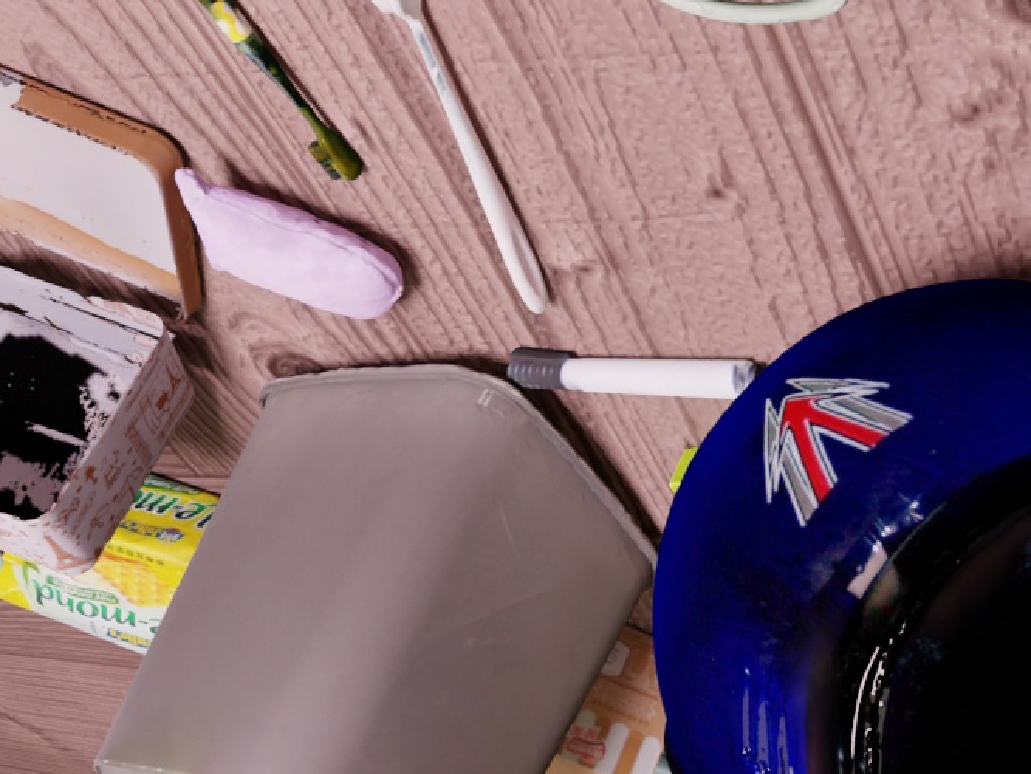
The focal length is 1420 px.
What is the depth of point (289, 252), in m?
0.65
